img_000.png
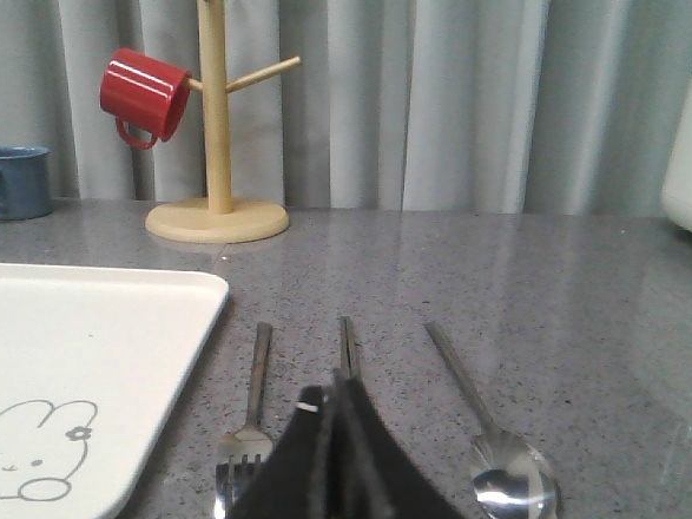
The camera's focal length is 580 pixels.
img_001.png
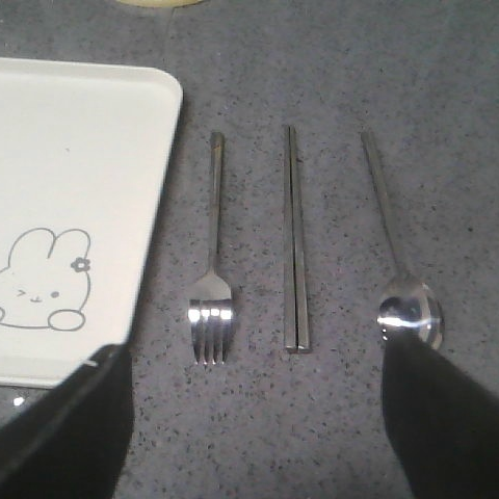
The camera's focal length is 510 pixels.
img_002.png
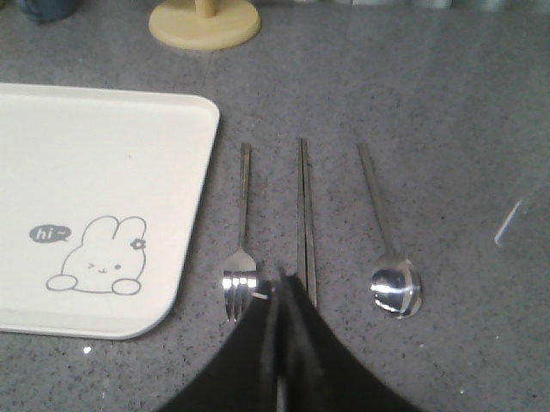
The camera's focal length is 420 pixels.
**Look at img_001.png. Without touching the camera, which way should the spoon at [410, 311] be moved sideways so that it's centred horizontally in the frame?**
Left

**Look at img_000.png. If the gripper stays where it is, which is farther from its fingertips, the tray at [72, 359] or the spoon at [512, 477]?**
The tray

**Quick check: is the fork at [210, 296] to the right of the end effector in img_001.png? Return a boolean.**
False

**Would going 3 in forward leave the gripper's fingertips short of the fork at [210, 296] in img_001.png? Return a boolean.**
True

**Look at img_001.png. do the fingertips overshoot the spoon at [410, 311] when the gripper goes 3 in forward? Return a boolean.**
False

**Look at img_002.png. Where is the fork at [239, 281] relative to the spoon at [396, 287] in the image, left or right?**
Left

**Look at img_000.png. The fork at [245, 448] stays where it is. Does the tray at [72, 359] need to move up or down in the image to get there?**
Down

